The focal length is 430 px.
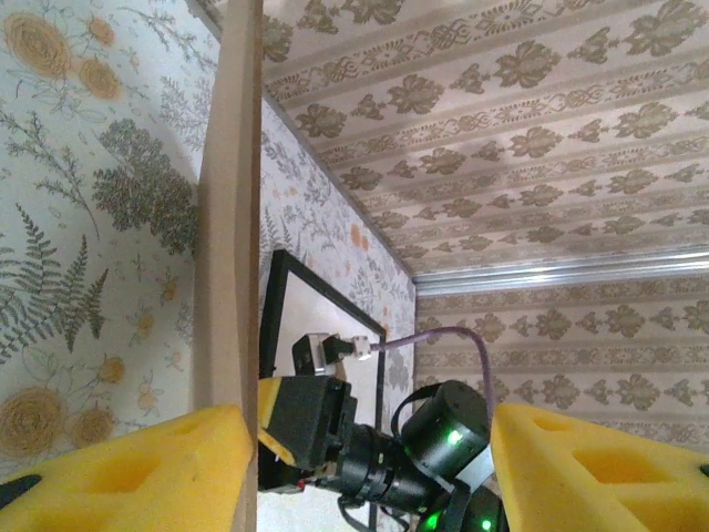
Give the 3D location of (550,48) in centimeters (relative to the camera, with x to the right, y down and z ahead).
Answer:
(21.4, -24.3, 47.6)

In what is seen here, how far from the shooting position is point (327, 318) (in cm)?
59.9

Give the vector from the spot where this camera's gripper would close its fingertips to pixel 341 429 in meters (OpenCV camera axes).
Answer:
(-0.014, 0.084, 0.221)

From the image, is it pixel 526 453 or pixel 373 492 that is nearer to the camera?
pixel 526 453

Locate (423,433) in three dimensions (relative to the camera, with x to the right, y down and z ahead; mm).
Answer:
(51, 131, 338)

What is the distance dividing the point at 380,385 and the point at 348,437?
44.1cm

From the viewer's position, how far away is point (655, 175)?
2.157ft

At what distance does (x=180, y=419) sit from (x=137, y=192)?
0.302m

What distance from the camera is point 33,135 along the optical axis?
0.886ft

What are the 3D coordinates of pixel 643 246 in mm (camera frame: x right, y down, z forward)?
(571, -40, 857)

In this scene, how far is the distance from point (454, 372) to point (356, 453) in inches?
26.50

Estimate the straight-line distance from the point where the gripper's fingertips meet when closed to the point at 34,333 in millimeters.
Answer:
257

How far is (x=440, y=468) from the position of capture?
1.098 ft

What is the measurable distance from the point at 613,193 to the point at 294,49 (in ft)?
1.814

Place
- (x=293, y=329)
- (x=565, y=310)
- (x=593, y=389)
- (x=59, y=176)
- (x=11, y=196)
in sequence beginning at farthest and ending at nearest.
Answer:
1. (x=565, y=310)
2. (x=593, y=389)
3. (x=293, y=329)
4. (x=59, y=176)
5. (x=11, y=196)

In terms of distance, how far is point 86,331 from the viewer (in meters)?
0.288

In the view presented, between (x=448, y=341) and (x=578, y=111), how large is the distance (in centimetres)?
59.1

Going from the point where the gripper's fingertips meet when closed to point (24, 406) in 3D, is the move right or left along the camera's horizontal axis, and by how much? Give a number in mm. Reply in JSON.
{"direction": "left", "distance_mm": 197}

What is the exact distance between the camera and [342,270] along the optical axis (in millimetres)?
670

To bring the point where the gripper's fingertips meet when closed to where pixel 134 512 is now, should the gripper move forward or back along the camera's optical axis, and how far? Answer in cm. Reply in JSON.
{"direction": "back", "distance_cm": 3.8}

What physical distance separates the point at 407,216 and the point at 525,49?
384 mm

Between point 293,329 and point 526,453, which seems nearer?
point 526,453

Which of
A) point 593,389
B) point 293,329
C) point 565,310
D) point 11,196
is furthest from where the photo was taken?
point 565,310

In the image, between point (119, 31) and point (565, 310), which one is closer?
point (119, 31)

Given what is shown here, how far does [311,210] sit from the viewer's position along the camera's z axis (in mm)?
598

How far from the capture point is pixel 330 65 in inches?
20.41

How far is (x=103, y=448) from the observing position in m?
0.072
